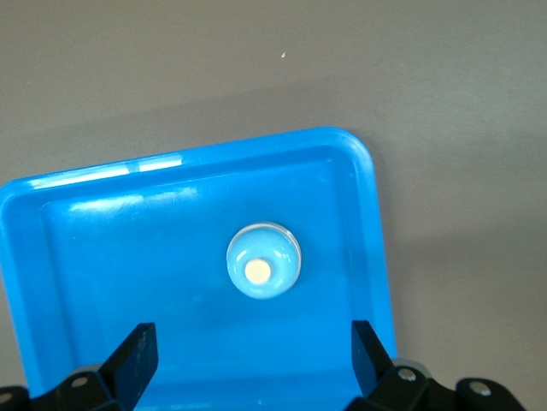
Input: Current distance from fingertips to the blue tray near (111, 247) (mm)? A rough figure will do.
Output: 208 millimetres
